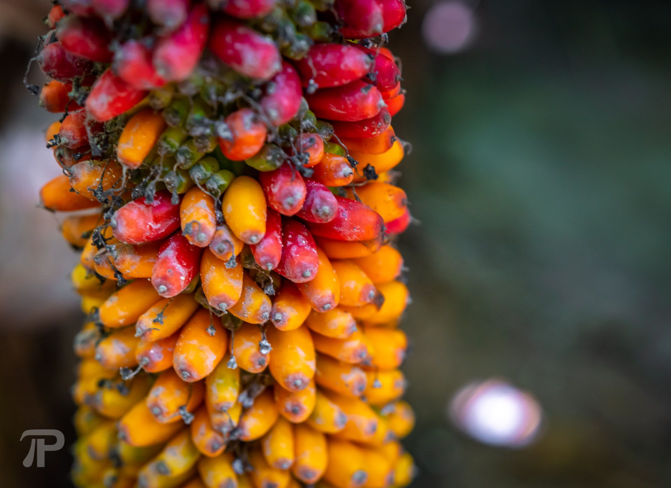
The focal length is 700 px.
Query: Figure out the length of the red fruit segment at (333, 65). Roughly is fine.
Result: about 2 cm
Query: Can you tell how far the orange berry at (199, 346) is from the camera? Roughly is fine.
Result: about 23 cm
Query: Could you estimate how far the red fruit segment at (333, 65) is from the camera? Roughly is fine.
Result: about 21 cm
